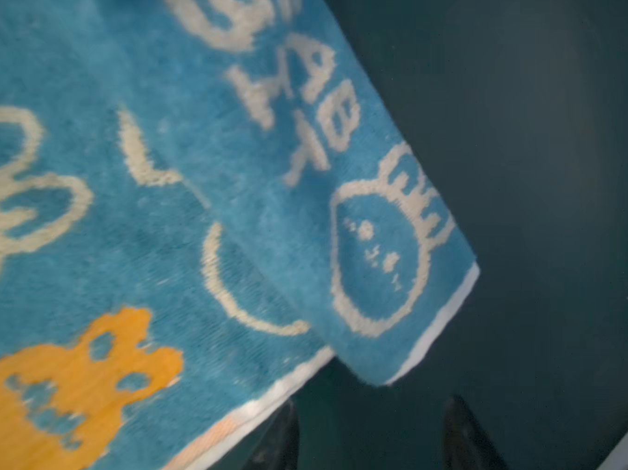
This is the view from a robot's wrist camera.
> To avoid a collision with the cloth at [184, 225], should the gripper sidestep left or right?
right
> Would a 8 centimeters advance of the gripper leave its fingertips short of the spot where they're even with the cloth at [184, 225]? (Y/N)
N
